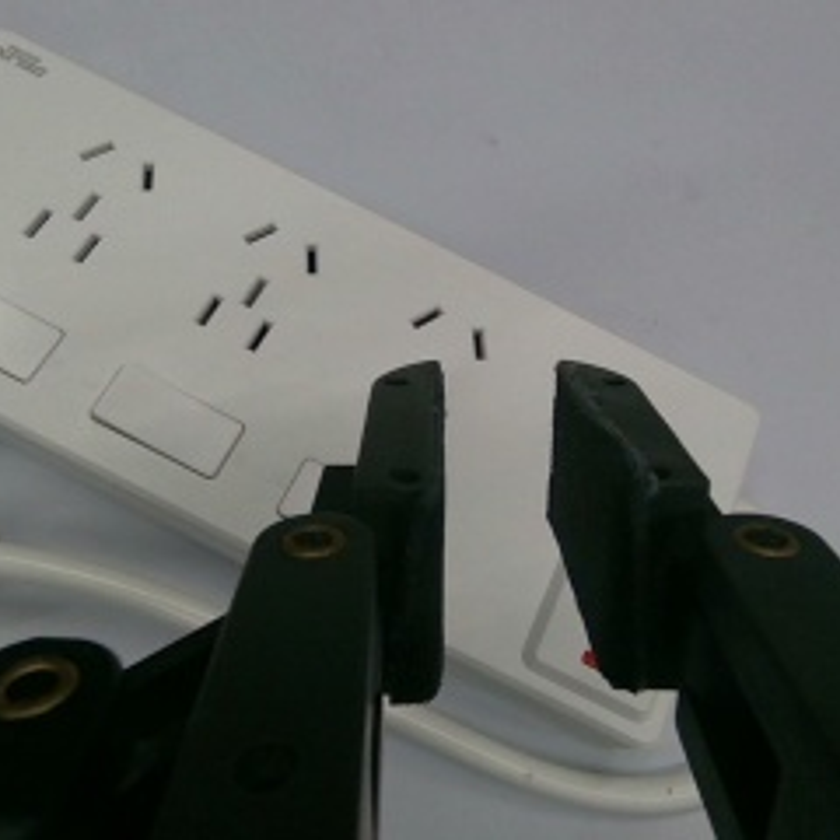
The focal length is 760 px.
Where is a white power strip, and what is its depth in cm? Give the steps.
Location: (155, 306)
Endpoints: (190, 529), (352, 207)
Apparent size = √((352 − 190)² + (529 − 207)²) = 360 px
True size ≈ 8.4 cm
Distance = focal length × true size ÷ apparent size = 760 × 8.4 ÷ 360 = 17.7 cm
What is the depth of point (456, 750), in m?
0.159
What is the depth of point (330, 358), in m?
0.170
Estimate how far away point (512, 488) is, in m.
0.165
